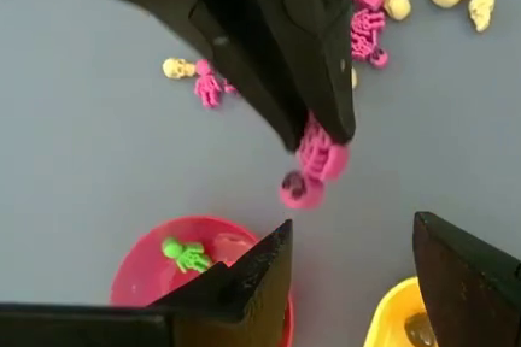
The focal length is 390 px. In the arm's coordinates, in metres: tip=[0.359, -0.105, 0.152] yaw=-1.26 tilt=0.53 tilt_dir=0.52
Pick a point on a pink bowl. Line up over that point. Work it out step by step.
Pink bowl: pixel (150, 276)
Going straight down, the gripper lands at: (352, 231)
Offset right in the picture ~ -0.137 m
Offset up in the picture ~ -0.030 m
Picture right, in the arm's axes = (cos(yaw), sin(yaw)) = (cos(-1.26), sin(-1.26)) = (0.306, -0.952)
Picture up, in the arm's axes = (-sin(yaw), cos(yaw)) = (0.952, 0.306)
Move = offset right * picture right + offset up * picture up = -0.137 * (0.306, -0.952) + (-0.030) * (0.952, 0.306) = (-0.070, 0.121) m
Target = tip + move = (0.359, -0.105) + (-0.070, 0.121) = (0.289, 0.016) m
Length of the move = sqrt((-0.070)**2 + 0.121**2) = 0.140 m
Already lined up (within 0.02 m)? 0.140 >= 0.02, so no
